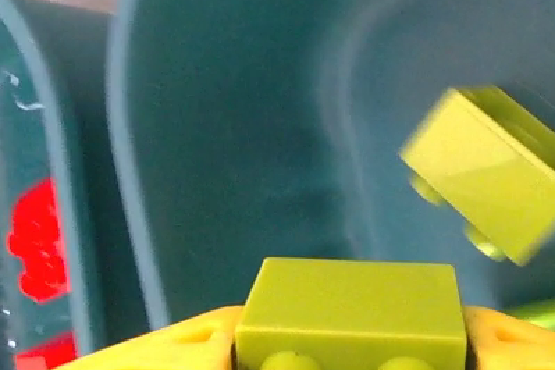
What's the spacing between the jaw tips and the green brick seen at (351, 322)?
Roughly 1.9 cm.
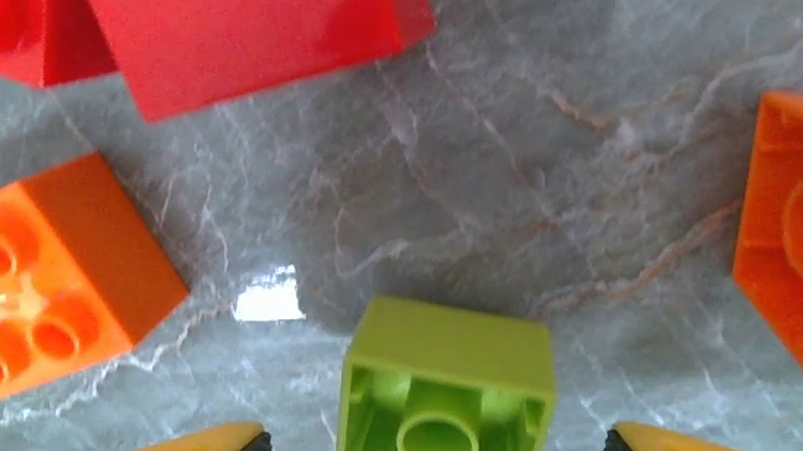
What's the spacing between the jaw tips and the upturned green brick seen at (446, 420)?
Roughly 0.5 cm.
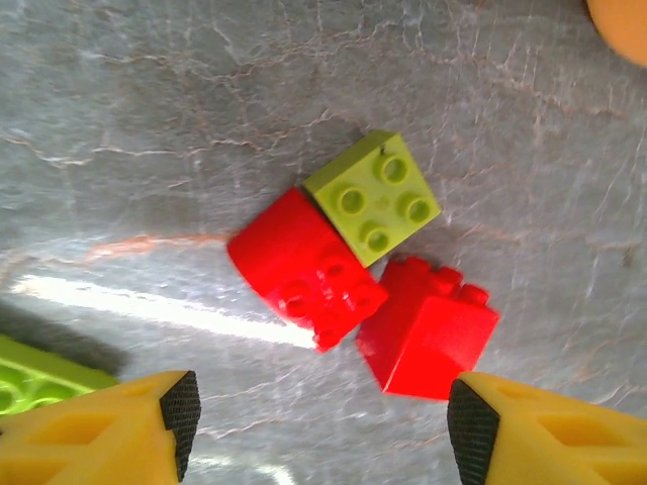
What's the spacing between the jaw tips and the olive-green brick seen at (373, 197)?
Roughly 6.0 cm.
